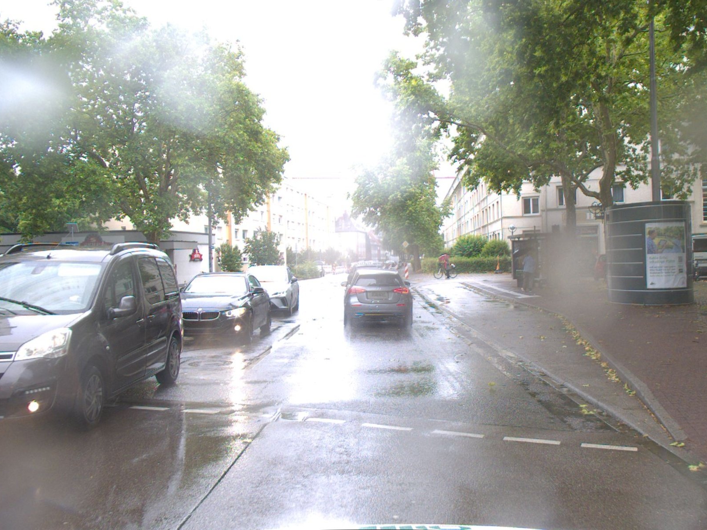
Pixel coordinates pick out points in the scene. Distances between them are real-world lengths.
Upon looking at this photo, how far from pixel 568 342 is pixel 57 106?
3291 centimetres

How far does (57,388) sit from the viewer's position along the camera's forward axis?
6.42 meters

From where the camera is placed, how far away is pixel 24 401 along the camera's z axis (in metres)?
6.25

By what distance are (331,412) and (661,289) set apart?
14.5 m

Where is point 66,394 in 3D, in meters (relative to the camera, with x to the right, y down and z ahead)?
(-2.57, 1.11, 6.50)

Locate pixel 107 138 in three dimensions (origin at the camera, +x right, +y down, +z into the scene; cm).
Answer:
(-1744, -851, 5111)

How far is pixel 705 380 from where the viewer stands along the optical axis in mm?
8090

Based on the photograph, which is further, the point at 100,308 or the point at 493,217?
the point at 493,217

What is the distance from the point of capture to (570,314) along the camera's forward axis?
62.4 ft

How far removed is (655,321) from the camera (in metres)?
15.4

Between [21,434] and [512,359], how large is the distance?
773 cm

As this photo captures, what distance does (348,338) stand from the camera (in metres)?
17.4

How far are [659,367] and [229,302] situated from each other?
8.22m

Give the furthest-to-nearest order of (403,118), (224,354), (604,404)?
(403,118) → (224,354) → (604,404)

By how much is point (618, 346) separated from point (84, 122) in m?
41.5

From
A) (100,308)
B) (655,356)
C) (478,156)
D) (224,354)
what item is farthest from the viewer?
(478,156)

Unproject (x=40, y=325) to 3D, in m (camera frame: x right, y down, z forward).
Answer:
(-2.74, 0.51, 6.36)

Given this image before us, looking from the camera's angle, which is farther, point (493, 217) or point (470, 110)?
point (493, 217)

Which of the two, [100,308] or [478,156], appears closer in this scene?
[100,308]

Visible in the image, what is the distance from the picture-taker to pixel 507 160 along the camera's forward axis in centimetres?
3537

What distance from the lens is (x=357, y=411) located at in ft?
24.3

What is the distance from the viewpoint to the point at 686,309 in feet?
56.9

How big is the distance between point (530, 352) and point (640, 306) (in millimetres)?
8599
